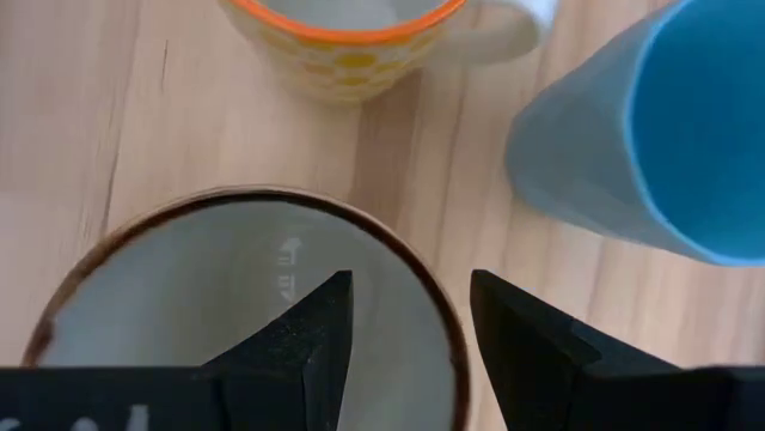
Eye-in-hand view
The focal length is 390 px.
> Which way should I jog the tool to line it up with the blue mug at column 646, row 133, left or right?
right
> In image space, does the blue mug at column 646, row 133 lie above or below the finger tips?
above
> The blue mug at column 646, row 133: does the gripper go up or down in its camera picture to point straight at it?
up
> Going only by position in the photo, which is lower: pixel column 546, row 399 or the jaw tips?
pixel column 546, row 399
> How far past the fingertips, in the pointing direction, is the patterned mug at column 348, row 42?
0.5 cm
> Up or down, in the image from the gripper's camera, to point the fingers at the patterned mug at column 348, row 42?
up
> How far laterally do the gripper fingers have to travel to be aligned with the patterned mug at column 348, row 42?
left: 1.8 cm
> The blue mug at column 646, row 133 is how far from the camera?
19.5 cm
